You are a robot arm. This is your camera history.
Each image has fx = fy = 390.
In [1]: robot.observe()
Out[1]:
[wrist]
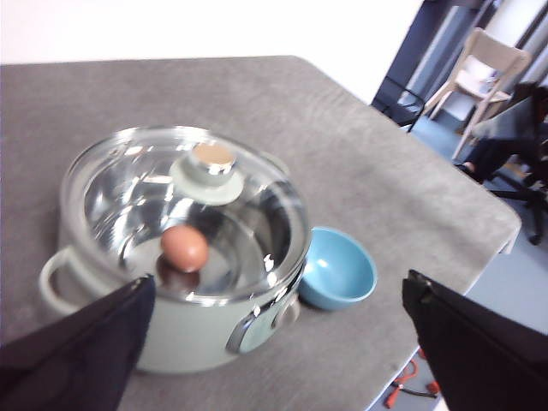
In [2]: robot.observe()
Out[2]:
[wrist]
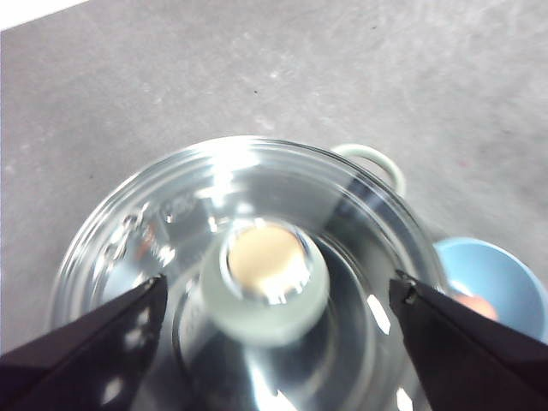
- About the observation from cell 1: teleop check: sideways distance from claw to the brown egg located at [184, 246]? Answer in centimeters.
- left by 10.1 cm
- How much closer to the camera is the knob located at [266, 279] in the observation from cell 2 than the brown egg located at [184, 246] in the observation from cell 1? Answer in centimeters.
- 22.3 cm
